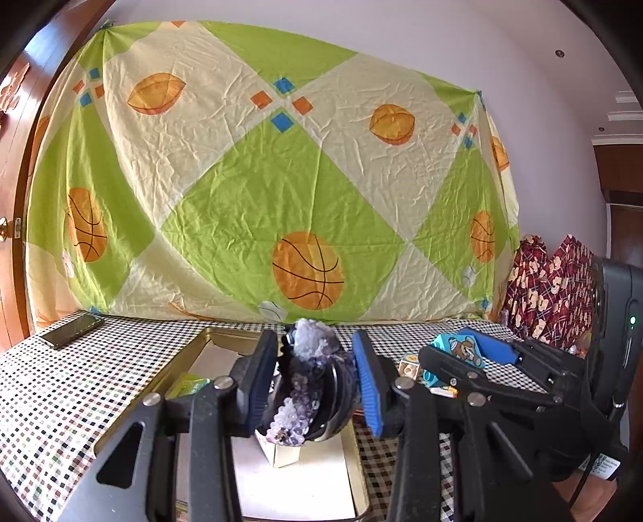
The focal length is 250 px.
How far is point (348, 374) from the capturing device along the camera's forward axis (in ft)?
0.339

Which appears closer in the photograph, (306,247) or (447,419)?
(447,419)

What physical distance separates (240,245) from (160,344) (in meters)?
0.243

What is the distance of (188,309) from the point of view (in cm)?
47.3

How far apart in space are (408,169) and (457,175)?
185mm

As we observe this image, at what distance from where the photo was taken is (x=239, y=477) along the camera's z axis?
0.145 metres

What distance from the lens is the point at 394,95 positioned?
0.491 meters

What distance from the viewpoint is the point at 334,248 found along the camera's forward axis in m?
0.507

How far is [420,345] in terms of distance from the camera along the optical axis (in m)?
0.475

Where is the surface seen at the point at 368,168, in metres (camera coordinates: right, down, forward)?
(0.120, -0.235, 0.501)

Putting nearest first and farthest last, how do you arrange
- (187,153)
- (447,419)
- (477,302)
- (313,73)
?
1. (447,419)
2. (187,153)
3. (313,73)
4. (477,302)

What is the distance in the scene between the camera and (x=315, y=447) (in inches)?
7.73

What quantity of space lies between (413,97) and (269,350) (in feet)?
2.367

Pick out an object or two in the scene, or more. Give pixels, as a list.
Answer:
- phone (72, 330)

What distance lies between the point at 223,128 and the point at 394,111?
414 mm

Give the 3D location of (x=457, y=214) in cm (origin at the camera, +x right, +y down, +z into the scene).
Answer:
(39.5, -16.7, 58.5)

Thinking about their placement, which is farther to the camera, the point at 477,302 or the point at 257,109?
the point at 477,302

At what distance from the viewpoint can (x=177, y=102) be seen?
0.362 m
